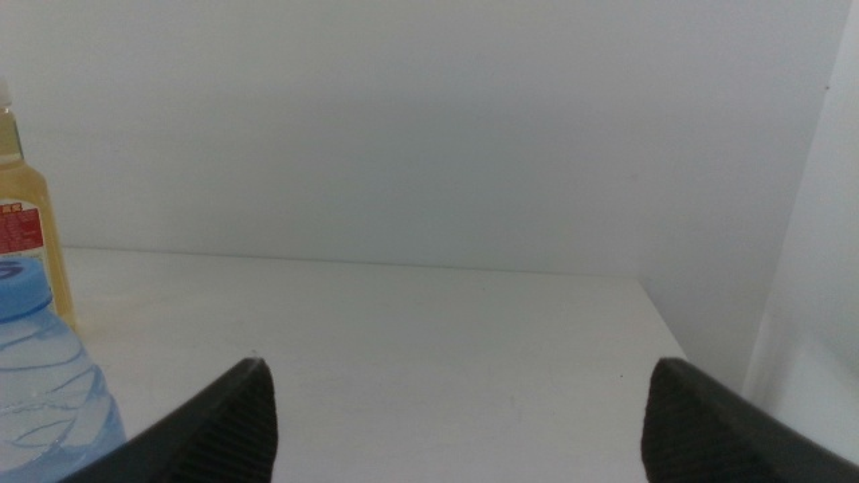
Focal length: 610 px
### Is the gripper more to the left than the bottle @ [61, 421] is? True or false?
False

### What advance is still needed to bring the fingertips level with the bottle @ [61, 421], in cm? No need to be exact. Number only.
9

